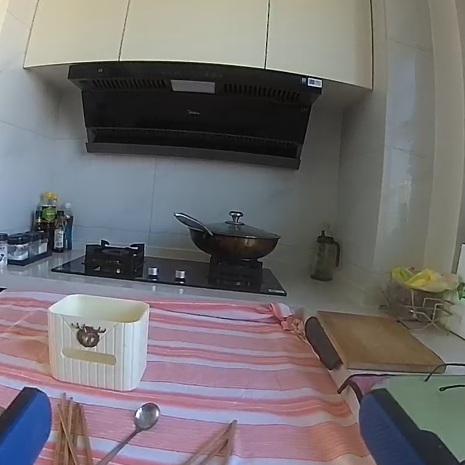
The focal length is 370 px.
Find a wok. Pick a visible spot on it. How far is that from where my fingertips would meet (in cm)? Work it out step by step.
Where the fingertips would meet: pixel (206, 381), depth: about 12.9 cm
Wok: pixel (225, 240), depth: about 116.8 cm
Forward = object depth - fingertip depth = 116.8 - 12.9 = 103.9 cm
Right of the fingertips: about 6.8 cm
Down from the fingertips: about -15.4 cm
Total distance = sqrt(forward^2 + right^2 + down^2) = sqrt(103.9^2 + 6.8^2 + (-15.4)^2) = 105.3 cm
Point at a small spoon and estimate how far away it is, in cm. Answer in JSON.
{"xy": [147, 414], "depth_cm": 50.6}
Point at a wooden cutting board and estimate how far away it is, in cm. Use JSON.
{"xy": [367, 342], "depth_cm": 69.7}
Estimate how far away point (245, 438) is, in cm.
49.5
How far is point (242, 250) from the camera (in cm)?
119.2
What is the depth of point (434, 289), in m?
0.85
